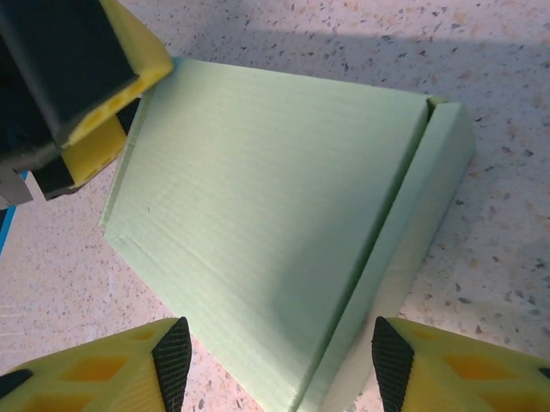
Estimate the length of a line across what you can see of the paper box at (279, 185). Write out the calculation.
Real span: about 10.1 cm
Edges: (205, 345), (328, 81)
Apparent span = sqrt((328 - 205)^2 + (345 - 81)^2) = 291 px
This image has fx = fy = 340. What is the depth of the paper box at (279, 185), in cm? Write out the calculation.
Depth = focal length * real span / apparent span = 340 * 10.1 / 291 = 11.8 cm
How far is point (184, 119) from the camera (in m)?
0.152
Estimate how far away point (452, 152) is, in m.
0.090
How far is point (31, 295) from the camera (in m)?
0.342
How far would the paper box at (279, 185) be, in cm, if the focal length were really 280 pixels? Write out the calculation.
Depth = focal length * real span / apparent span = 280 * 10.1 / 291 = 9.7 cm
